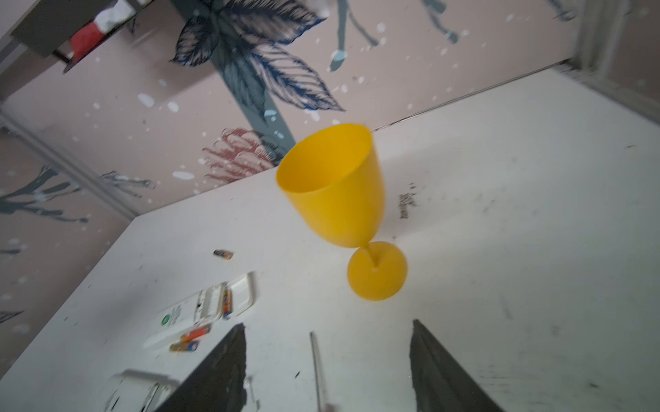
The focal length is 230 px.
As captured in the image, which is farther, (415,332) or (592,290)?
(592,290)

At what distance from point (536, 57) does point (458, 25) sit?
6.27 inches

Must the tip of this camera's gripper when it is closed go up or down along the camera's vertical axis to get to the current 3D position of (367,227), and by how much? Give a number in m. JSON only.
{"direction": "up", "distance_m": 0.032}

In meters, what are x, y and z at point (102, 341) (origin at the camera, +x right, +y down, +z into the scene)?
(-0.400, 0.230, 0.408)

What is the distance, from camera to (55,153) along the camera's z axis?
2.076ft

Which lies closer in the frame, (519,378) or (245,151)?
(519,378)

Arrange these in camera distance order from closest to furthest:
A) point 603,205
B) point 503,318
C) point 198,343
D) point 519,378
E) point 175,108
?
point 519,378 → point 503,318 → point 603,205 → point 198,343 → point 175,108

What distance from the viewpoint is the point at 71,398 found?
35.0cm

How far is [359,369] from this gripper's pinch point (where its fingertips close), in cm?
16.5

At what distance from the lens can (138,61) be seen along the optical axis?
0.49m

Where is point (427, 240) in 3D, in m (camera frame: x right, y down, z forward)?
(0.120, 0.043, 0.283)

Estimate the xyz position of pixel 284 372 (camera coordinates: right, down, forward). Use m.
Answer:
(-0.048, 0.172, 0.250)

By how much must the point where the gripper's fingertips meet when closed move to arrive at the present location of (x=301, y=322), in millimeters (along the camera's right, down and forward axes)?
(-32, 85, 185)

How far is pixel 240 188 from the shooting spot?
0.58 m

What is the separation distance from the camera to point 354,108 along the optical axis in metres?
0.52

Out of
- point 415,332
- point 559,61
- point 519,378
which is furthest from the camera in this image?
point 559,61

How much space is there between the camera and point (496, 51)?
0.42 meters

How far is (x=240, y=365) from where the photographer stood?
0.279 feet

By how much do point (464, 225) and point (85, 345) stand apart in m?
0.66

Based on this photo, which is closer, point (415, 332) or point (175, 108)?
point (415, 332)

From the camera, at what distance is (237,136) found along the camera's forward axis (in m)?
0.59

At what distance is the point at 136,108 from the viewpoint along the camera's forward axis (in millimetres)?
562

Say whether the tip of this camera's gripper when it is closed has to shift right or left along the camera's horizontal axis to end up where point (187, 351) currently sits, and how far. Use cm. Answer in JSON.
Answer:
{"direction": "left", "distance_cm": 19.4}

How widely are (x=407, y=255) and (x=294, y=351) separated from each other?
0.548ft

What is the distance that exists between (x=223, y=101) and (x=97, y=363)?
509mm

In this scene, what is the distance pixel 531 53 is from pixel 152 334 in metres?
0.77

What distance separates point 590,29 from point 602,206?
33.6 centimetres
